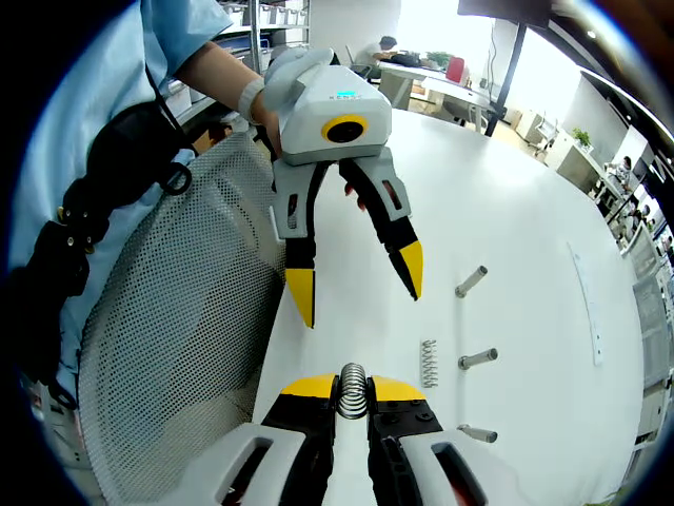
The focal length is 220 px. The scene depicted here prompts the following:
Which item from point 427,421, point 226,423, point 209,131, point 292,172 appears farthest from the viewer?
point 209,131

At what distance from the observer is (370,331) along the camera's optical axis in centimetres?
23.3

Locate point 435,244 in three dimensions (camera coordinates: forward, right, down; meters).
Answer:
(0.299, 0.126, -0.035)

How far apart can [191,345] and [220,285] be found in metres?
0.072

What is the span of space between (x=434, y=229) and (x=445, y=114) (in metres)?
2.949

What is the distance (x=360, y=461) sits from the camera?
161 mm

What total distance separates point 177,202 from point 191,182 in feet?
0.082

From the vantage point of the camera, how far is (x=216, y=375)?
0.626 feet

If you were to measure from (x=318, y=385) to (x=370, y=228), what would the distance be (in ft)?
0.803

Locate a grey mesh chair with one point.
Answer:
(179, 315)

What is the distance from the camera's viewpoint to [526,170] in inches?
18.87

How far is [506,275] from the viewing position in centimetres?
27.9

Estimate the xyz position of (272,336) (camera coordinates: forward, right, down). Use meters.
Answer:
(0.223, -0.079, 0.073)

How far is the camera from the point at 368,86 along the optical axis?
3.88 inches

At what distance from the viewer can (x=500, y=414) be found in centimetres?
18.0

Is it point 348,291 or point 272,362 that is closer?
point 272,362

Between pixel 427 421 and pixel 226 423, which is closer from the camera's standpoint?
pixel 427 421

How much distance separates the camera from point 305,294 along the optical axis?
183mm
